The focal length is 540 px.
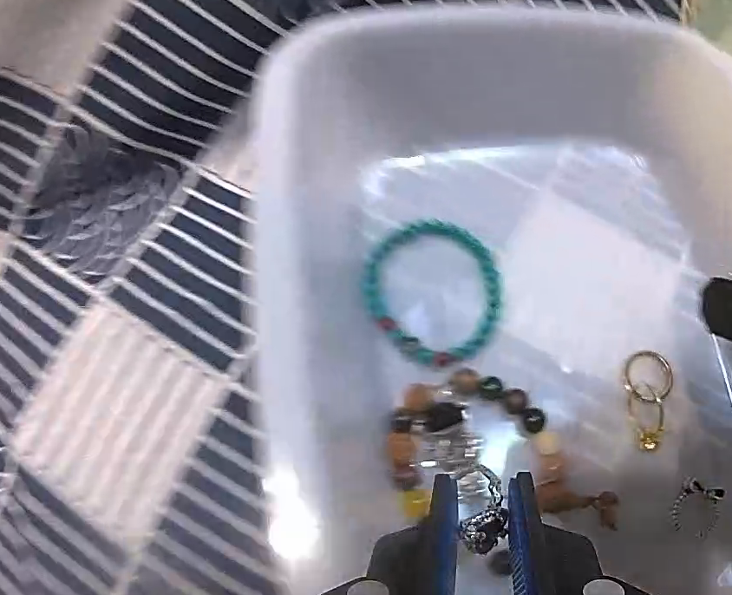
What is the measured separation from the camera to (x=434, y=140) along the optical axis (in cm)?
24.6

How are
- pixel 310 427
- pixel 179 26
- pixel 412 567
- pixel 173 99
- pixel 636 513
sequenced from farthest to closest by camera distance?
pixel 173 99
pixel 179 26
pixel 636 513
pixel 310 427
pixel 412 567

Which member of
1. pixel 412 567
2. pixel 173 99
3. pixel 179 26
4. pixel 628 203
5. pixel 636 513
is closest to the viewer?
pixel 412 567

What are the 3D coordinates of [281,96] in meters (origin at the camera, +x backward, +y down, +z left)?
(-0.181, -0.072, 0.033)

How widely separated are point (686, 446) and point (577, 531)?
0.059 metres

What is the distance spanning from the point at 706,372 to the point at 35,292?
30.6 centimetres

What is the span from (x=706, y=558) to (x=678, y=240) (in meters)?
0.148

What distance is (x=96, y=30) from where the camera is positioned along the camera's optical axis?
0.593 feet

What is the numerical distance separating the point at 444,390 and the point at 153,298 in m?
0.128

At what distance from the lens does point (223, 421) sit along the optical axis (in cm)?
19.5

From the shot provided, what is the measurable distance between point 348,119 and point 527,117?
8.7 cm

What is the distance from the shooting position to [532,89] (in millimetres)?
228

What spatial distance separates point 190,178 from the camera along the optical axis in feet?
0.796

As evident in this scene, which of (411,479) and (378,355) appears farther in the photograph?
(378,355)

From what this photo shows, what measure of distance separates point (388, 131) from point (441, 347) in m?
0.104

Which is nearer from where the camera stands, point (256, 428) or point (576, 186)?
point (256, 428)

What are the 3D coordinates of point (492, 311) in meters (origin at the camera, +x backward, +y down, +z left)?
(-0.210, 0.005, -0.050)

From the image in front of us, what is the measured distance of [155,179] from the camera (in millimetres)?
239

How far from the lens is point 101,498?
180mm

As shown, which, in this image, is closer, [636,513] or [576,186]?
[636,513]

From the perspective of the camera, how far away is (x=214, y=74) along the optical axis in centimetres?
20.8

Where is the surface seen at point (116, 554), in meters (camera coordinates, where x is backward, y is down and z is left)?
(-0.170, 0.092, 0.100)

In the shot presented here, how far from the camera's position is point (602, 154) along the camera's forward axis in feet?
0.810
